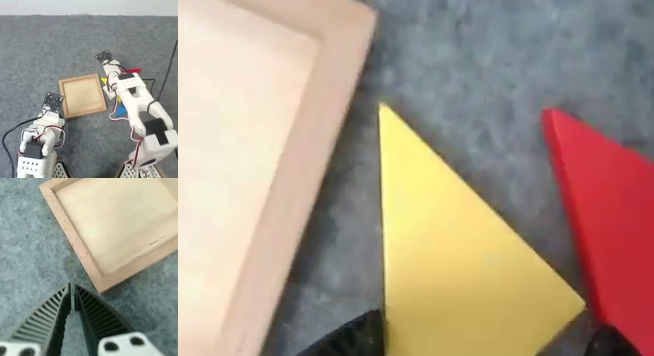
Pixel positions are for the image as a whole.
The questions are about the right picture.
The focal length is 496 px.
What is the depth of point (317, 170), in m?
0.114
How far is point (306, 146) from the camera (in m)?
0.113
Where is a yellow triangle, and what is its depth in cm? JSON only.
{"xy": [457, 317], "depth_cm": 11.9}
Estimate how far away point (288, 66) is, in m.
0.116
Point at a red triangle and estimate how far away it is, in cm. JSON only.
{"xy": [652, 251], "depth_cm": 12.3}
